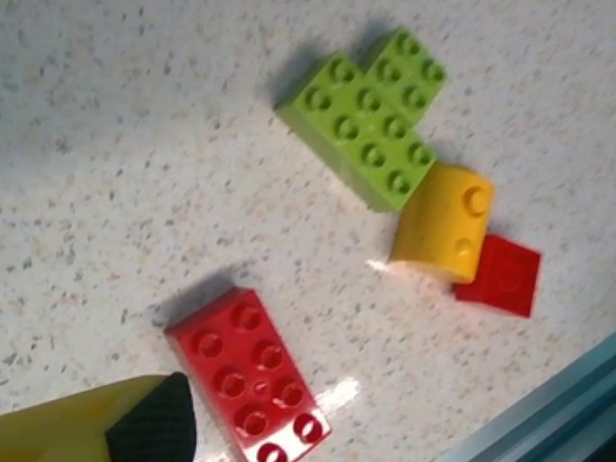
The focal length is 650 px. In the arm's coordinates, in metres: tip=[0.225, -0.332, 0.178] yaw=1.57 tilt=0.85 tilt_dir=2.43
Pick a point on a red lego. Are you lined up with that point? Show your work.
Red lego: pixel (230, 347)
Where the gripper would land, going straight down: (134, 322)
Offset right in the picture ≈ 0.028 m
Offset up in the picture ≈ -0.009 m
Picture right, in the arm's axes = (cos(yaw), sin(yaw)) = (cos(1.57), sin(1.57)) = (0.001, 1.000)
Picture up, in the arm's axes = (-sin(yaw), cos(yaw)) = (-1.000, 0.001)
Move = offset right × picture right + offset up × picture up = 0.028 × (0.001, 1.000) + (-0.009) × (-1.000, 0.001) = (0.009, 0.028) m
Target = tip + move = (0.225, -0.332) + (0.009, 0.028) = (0.234, -0.304) m
Length of the move = √(0.009² + 0.028²) = 0.029 m
Lined up (within 0.02 m)? 0.029 ≥ 0.02, so no
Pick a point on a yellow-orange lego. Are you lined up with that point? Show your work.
Yellow-orange lego: pixel (442, 231)
Where the gripper would land, going straight down: (134, 322)
Offset right in the picture ≈ 0.114 m
Offset up in the picture ≈ 0.033 m
Picture right, in the arm's axes = (cos(yaw), sin(yaw)) = (cos(1.57), sin(1.57)) = (0.001, 1.000)
Picture up, in the arm's axes = (-sin(yaw), cos(yaw)) = (-1.000, 0.001)
Move = offset right × picture right + offset up × picture up = 0.114 × (0.001, 1.000) + 0.033 × (-1.000, 0.001) = (-0.033, 0.114) m
Target = tip + move = (0.225, -0.332) + (-0.033, 0.114) = (0.192, -0.218) m
Length of the move = √((-0.033)² + 0.114²) = 0.119 m
Lined up (within 0.02 m)? 0.119 ≥ 0.02, so no
